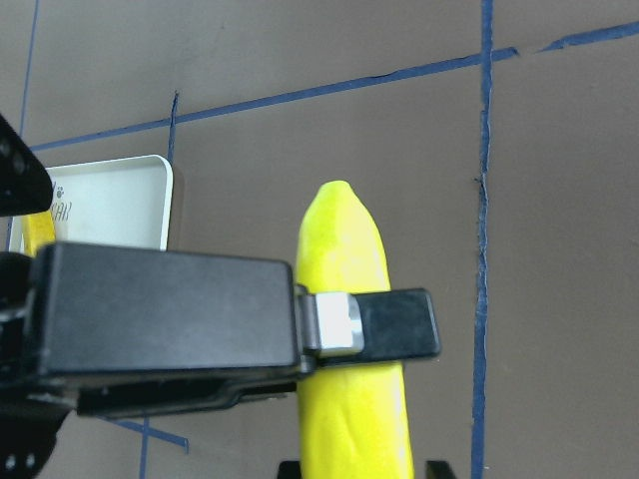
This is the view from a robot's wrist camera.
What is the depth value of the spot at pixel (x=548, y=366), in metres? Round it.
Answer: 0.35 m
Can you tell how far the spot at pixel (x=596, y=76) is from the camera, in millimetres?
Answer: 359 mm
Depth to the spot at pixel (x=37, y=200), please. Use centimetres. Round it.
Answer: 17 cm
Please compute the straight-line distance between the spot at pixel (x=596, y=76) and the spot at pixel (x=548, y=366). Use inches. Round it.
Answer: 9 in
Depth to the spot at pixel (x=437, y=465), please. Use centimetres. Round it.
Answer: 14 cm
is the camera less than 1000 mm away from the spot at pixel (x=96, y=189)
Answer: Yes
